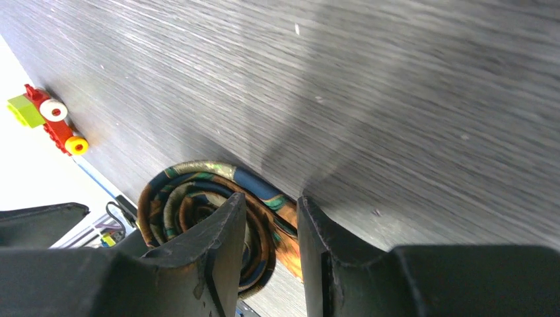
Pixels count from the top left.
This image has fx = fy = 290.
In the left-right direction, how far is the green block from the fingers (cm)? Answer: left 31.2
